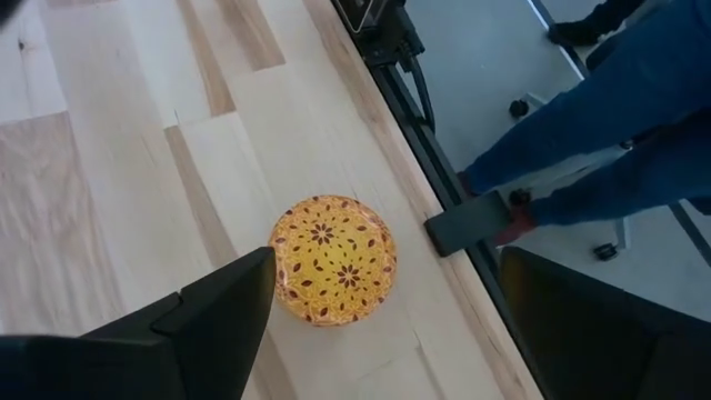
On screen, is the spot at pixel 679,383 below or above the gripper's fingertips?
Below
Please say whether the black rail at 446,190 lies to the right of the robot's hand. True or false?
True
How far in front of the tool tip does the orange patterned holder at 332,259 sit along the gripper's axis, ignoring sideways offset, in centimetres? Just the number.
5.2
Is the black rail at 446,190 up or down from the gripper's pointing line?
down
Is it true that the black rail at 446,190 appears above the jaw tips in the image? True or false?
True
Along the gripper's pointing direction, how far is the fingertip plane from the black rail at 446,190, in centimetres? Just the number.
13.8
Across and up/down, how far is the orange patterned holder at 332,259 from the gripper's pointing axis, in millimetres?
left: 22, then down: 26
